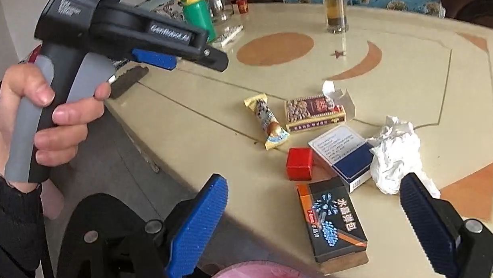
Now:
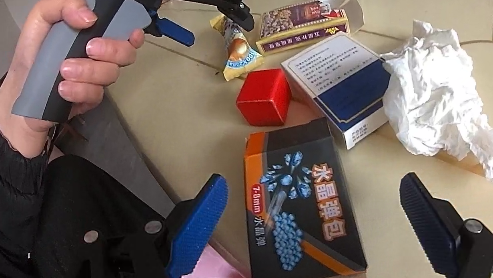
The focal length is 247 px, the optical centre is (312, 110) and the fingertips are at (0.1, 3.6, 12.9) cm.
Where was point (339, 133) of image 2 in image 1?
[347, 184]
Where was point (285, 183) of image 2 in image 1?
[324, 208]
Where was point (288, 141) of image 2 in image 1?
[322, 188]
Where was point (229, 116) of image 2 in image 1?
[274, 174]
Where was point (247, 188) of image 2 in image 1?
[304, 211]
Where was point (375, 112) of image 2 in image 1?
[364, 173]
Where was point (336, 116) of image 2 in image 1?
[344, 175]
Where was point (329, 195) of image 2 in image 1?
[347, 212]
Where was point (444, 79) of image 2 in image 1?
[400, 156]
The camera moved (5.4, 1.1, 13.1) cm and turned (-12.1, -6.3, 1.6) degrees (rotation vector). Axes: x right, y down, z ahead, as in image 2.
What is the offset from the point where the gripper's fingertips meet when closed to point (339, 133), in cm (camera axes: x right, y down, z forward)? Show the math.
In image 1: (347, 184)
Lens distortion: small
With the camera's turn undone = (347, 184) rotated by (12.1, 6.3, -1.6) degrees = (375, 129)
Shift in x = 375 - 339 = 36 px
Pixels from centre = 375 - 312 = 63 px
Depth = (focal length * move right - pixels from centre * move ahead) / shift = (247 * 5.4 - 63 * 13.1) / 36 = (1333.8 - 825.3) / 36 = 508.5 / 36 = 14.1 cm
Right of the camera = (x - centre x) * depth / focal length = (339 - 312) * 14.1 / 247 = 1.5 cm
Down from the camera = (y - centre y) * depth / focal length = (133 - 110) * 14.1 / 247 = 1.3 cm
From the fingertips = (right, down, depth) - fingertips = (1.5, 1.3, 14.1) - (0.1, 3.6, 12.9) = (1.4, -2.3, 1.2) cm
Would closing now pinch that exact spot? no
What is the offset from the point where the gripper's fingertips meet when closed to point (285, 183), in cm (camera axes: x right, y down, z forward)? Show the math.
In image 1: (324, 208)
Lens distortion: small
With the camera's turn undone = (324, 208) rotated by (12.1, 6.3, -1.6) degrees = (352, 152)
Shift in x = 352 - 285 = 67 px
Pixels from centre = 352 - 312 = 40 px
Depth = (focal length * move right - pixels from centre * move ahead) / shift = (247 * 5.4 - 40 * 13.1) / 67 = (1333.8 - 524) / 67 = 809.8 / 67 = 12.1 cm
Right of the camera ≈ -1.4 cm
Down from the camera ≈ 3.7 cm
From the fingertips = (right, down, depth) - fingertips = (-1.4, 3.7, 12.1) - (0.1, 3.6, 12.9) = (-1.5, 0.1, -0.8) cm
Would closing now pinch that exact spot? yes
